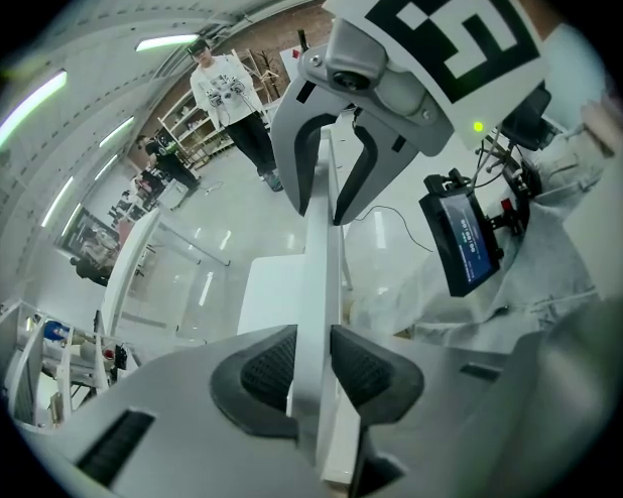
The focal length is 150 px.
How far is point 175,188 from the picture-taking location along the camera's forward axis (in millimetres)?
2467

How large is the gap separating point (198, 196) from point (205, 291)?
2188 millimetres

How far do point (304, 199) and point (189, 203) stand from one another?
3.473 metres

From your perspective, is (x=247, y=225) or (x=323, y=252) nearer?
(x=323, y=252)

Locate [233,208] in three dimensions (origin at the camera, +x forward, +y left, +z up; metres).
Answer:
(1.756, 0.982, 0.514)

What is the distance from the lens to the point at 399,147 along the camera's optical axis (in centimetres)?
8.4

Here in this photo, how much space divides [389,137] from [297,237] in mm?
1149

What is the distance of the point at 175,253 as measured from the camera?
1765 millimetres

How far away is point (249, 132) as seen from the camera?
1.333 meters

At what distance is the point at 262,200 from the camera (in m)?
1.632

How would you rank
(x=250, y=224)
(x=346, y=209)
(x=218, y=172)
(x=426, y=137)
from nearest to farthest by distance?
(x=426, y=137)
(x=346, y=209)
(x=250, y=224)
(x=218, y=172)

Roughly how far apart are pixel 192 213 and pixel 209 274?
1567mm

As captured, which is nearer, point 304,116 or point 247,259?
point 304,116

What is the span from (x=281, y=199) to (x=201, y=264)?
114.0 centimetres

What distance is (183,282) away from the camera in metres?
1.417

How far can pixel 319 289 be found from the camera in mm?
106

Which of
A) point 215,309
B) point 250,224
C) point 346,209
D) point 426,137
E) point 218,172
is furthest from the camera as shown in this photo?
point 218,172

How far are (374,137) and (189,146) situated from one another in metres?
5.696

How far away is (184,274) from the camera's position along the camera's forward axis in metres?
1.476

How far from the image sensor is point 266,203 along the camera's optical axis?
1.576 m

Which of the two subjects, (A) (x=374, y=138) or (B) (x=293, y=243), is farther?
(B) (x=293, y=243)

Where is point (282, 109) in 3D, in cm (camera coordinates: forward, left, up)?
(7.3, 1.8, 8.6)

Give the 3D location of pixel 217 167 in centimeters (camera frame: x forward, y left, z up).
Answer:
(288.1, 213.2, 183.8)
